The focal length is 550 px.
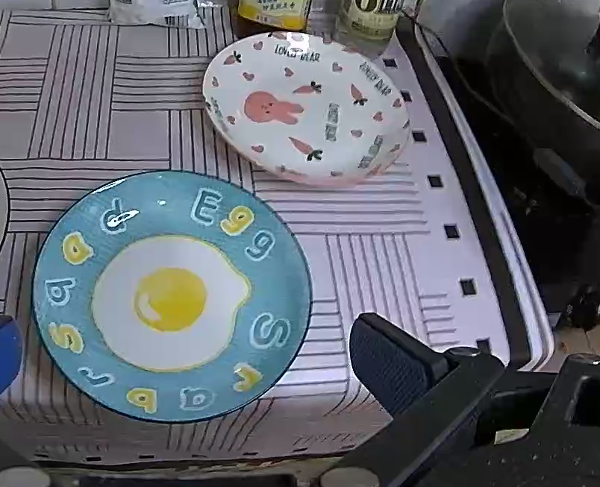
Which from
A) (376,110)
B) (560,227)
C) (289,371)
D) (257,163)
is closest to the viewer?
(289,371)

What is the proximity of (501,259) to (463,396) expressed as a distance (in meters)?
0.430

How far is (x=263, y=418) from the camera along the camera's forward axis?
0.415 metres

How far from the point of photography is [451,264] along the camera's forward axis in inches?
18.48

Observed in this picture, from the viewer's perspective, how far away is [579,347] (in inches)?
23.13

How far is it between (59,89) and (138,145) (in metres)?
0.107

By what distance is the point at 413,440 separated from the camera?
0.072 m

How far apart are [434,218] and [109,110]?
311 mm

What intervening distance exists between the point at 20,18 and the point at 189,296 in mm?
382

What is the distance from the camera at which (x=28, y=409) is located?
0.350 metres

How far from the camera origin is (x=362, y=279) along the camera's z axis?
0.443m

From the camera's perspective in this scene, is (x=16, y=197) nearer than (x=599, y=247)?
Yes

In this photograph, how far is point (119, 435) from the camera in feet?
1.327

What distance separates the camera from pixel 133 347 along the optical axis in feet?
1.230

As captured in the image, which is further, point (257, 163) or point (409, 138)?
point (409, 138)

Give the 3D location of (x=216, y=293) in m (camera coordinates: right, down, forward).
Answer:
(-0.061, 0.037, 0.410)

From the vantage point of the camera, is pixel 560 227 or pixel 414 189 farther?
pixel 560 227

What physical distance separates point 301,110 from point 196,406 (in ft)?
0.961

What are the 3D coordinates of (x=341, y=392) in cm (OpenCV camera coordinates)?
(3.3, 10.9, 40.3)

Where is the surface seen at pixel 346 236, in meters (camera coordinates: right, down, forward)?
(0.039, -0.006, 0.461)

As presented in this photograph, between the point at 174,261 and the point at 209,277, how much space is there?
29mm

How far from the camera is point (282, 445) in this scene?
1.574 feet

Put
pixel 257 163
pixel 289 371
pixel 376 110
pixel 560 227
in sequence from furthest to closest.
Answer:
pixel 560 227 > pixel 376 110 > pixel 257 163 > pixel 289 371
